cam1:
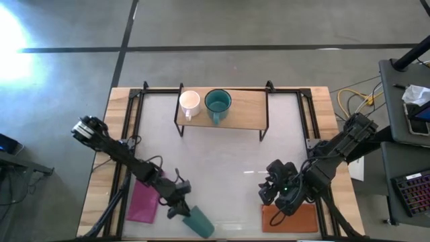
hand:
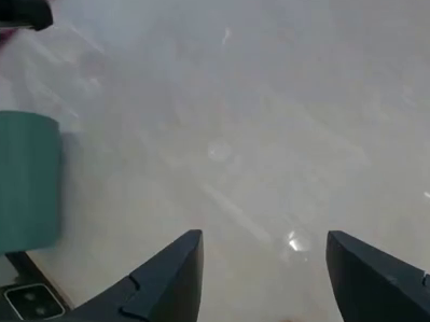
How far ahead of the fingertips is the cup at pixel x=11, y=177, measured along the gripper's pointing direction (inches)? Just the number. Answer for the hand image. 8.2
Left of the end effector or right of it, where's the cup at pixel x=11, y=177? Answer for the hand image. left
